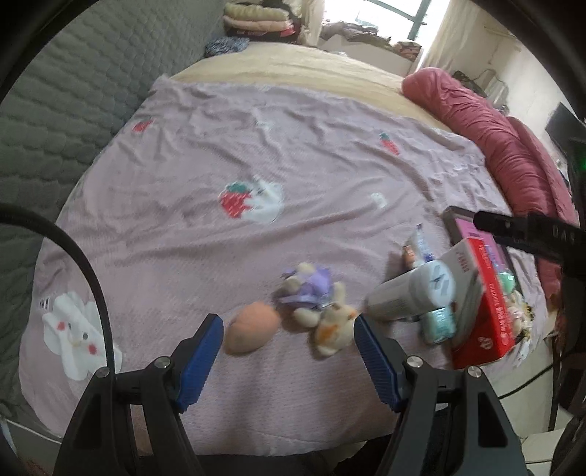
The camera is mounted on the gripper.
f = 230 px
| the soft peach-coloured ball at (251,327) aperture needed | 40 mm |
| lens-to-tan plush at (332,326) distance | 215 mm |
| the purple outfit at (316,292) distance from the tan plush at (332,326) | 38 mm |
